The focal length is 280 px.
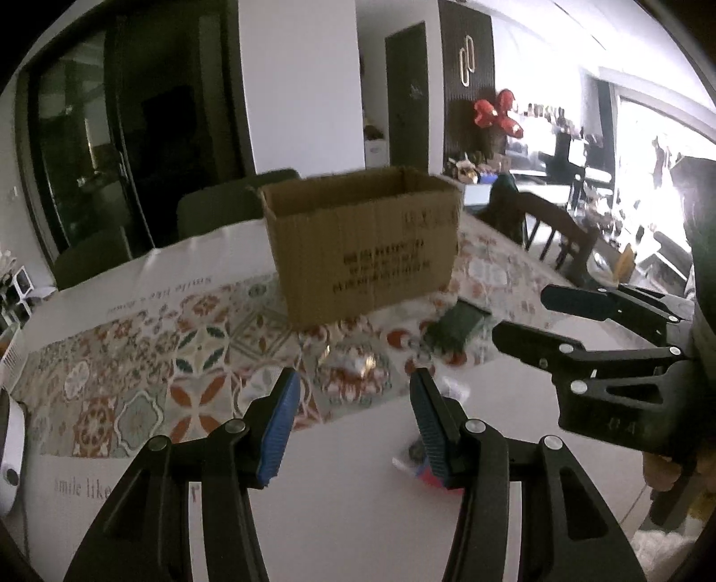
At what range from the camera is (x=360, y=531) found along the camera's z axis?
16.0 cm

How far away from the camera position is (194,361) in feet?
0.996

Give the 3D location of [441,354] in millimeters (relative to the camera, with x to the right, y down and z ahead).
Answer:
(98, 56, 297)

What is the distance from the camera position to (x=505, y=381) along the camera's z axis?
25.9 centimetres

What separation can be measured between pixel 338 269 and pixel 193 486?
273 millimetres

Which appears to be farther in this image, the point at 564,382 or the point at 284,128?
the point at 284,128

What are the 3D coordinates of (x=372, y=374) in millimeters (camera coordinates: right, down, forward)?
(19, 73, 283)

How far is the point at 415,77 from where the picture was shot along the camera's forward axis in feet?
7.149

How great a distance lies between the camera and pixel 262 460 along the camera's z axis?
0.067m

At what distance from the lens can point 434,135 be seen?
2265mm

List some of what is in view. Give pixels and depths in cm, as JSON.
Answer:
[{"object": "floral runner", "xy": [134, 367], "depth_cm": 29.2}, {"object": "open brown cardboard box", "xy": [363, 242], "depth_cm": 28.7}, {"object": "dark green packet", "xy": [457, 325], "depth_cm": 31.6}, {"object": "small shiny wrapped snack", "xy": [354, 361], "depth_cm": 28.6}]

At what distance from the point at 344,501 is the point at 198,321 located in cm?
32.0

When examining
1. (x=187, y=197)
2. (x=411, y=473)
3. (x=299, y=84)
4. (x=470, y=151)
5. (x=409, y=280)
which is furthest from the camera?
(x=470, y=151)

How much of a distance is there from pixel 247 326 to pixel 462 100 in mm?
2752

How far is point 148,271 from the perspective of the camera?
0.510 m

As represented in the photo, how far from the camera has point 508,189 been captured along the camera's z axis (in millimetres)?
644

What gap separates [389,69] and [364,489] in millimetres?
3825

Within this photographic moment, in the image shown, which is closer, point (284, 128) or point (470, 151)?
point (284, 128)
